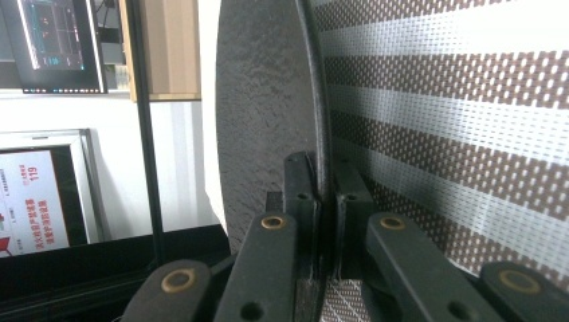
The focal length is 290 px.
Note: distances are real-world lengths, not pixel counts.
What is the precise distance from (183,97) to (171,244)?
66.6 cm

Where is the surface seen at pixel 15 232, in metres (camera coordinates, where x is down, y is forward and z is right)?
(0.282, 1.140, -1.062)

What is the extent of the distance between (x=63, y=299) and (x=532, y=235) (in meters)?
1.29

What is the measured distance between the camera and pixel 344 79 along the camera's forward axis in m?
0.12

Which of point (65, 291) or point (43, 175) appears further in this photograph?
point (43, 175)

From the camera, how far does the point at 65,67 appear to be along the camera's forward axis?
4.775ft

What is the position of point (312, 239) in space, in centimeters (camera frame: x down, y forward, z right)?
(2.2, 8.1, 0.7)

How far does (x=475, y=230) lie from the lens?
0.08 meters

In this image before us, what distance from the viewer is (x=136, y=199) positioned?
1316 millimetres

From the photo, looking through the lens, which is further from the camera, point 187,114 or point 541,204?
point 187,114

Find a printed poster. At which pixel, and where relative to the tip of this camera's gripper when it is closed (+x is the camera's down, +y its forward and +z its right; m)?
(34, 201), offset (0.153, 1.030, -1.002)

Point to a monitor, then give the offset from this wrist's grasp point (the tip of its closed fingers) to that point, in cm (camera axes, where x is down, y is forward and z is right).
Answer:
(54, 43), offset (-58.7, 130.8, -114.5)

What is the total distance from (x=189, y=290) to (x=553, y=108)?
8.3 centimetres

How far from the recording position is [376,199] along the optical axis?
0.10 m

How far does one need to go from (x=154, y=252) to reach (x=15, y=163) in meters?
0.62

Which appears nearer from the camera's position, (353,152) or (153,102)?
(353,152)

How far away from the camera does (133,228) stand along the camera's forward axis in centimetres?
133.7

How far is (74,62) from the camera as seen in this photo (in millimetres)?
1467

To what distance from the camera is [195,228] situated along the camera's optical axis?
4.106ft
